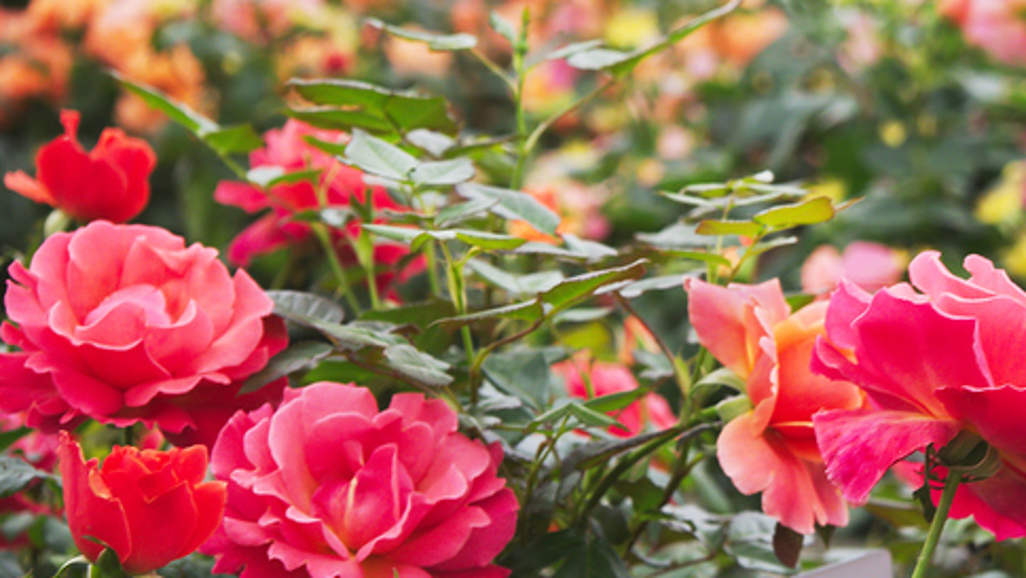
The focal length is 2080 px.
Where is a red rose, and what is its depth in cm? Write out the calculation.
Location: (132, 333)
Edges: (3, 331), (284, 335)
Apparent span = sqrt((284 - 3)^2 + (335 - 331)^2) = 281 px
Real span: about 8.3 cm
Distance from the camera = focal length * real span / apparent span = 2080 * 8.3 / 281 = 61.4 cm
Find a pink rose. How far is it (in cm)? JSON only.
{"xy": [993, 401], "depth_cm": 53.5}
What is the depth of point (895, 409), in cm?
55.7
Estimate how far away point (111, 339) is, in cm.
60.3
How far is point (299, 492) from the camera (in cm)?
58.5
